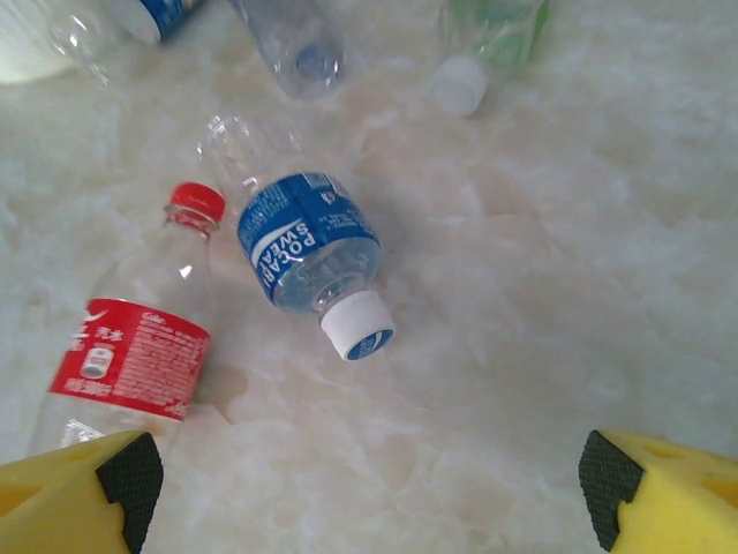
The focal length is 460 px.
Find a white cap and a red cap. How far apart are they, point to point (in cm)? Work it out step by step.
White cap: at (360, 326), depth ~ 20.3 cm
Red cap: at (198, 196), depth ~ 25.8 cm
Offset in the image plane ~ 11.5 cm
Depth offset = 25.8 - 20.3 = 5.5 cm
Total distance = sqrt(offset in the image plane**2 + depth offset**2) = sqrt(11.5**2 + 5.5**2) = 12.7 cm
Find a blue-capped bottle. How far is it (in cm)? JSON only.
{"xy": [311, 247], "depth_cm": 20.5}
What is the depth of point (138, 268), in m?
0.230
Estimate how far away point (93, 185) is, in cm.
33.2
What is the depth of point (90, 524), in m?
0.072
